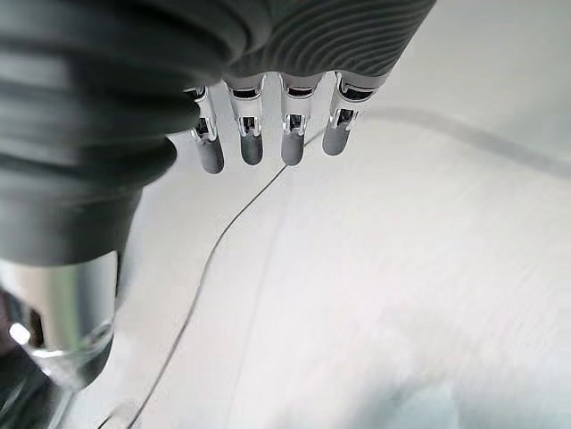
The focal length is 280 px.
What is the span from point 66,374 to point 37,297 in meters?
0.04

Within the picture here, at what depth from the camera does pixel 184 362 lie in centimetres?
70.5

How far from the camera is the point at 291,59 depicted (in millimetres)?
71

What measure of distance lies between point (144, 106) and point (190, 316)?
0.78m

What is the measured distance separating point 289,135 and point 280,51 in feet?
0.35

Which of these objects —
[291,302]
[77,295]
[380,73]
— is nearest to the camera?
[77,295]

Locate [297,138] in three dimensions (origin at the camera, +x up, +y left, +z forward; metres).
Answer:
(0.056, -0.016, 0.176)

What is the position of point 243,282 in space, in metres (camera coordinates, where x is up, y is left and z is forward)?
(-0.138, 0.074, 0.713)

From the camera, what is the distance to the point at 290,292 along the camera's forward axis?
63.9 centimetres

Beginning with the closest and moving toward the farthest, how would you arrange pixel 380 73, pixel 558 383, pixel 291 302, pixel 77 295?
pixel 77 295 → pixel 380 73 → pixel 558 383 → pixel 291 302

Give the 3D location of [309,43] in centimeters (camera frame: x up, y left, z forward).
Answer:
(4.3, -0.9, 6.6)

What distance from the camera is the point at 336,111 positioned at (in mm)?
153

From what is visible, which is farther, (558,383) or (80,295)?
(558,383)

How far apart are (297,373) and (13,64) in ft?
2.01

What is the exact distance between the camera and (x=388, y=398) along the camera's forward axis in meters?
0.47

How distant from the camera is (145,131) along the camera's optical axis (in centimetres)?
4.7

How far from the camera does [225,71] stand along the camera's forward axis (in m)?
0.07

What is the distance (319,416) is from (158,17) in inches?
23.35

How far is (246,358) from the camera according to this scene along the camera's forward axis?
628 millimetres

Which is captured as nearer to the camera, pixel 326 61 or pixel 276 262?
pixel 326 61

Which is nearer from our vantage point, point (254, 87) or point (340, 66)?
point (340, 66)

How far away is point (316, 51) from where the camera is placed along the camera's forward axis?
0.07 m
